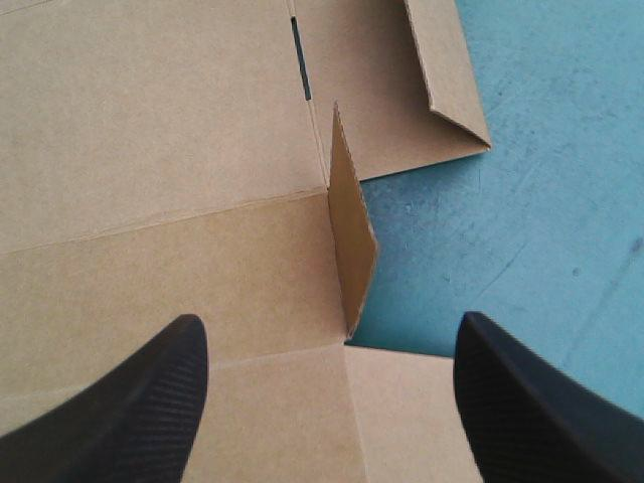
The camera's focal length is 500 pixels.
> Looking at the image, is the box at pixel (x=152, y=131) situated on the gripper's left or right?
The box at pixel (x=152, y=131)? left.
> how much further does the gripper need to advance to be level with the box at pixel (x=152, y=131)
I'd say 241 mm.
